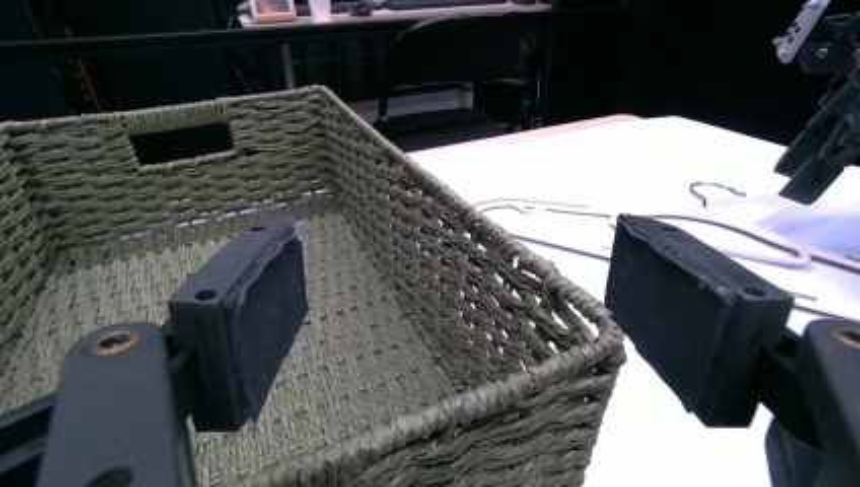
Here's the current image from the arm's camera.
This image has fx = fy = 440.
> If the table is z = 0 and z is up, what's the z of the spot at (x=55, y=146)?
approx. 8.6 centimeters
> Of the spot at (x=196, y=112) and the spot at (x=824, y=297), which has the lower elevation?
the spot at (x=824, y=297)
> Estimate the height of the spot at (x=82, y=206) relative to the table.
approx. 3.3 centimeters
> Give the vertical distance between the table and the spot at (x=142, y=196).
approx. 3.3 centimeters
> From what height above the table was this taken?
approx. 21.2 centimeters
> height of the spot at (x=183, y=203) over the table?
approx. 1.9 centimeters
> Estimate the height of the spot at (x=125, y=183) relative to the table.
approx. 4.8 centimeters
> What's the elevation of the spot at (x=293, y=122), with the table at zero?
approx. 8.1 centimeters
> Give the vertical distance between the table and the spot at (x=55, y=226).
approx. 1.9 centimeters
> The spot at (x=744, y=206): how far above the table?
approx. 0.0 centimeters
